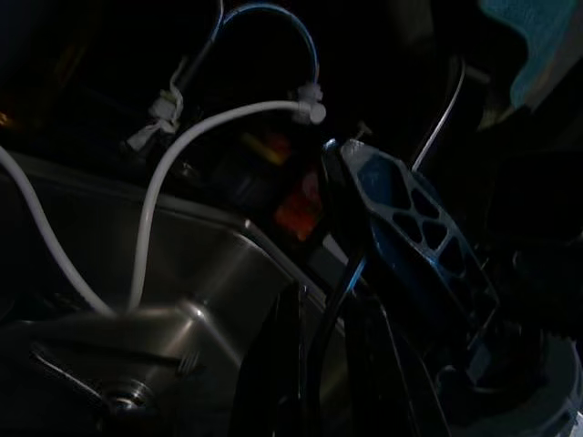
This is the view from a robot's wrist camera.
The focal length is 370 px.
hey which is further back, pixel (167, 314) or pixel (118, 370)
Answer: pixel (167, 314)
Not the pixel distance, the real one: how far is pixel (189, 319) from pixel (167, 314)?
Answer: 3.9 centimetres
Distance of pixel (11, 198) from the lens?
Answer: 35.4 centimetres
